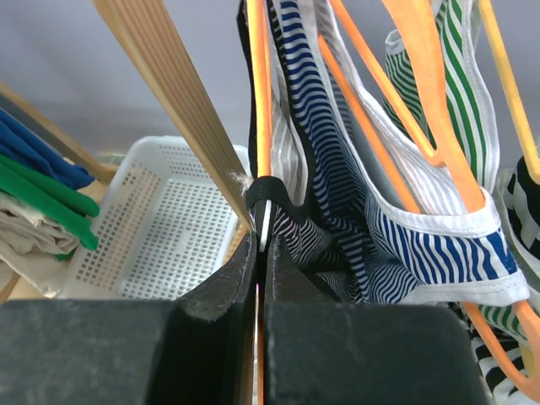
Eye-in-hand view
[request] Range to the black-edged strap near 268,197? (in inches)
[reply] The black-edged strap near 268,197 sits about 5.8 inches away.
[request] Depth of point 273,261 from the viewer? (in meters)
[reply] Somewhere near 0.107 meters.
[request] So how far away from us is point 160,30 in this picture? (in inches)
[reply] I'd estimate 10.2 inches.
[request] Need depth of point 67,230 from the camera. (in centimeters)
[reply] 48.1 centimeters, roughly.
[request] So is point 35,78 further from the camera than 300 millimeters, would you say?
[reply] Yep
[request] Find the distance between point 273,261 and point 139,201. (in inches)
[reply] I get 24.9 inches.
